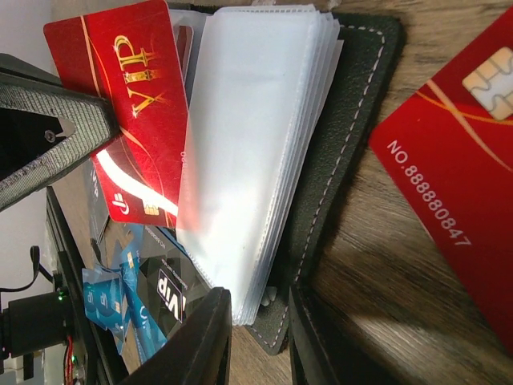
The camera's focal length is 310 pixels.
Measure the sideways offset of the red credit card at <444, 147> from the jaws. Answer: Right by 0.038 m
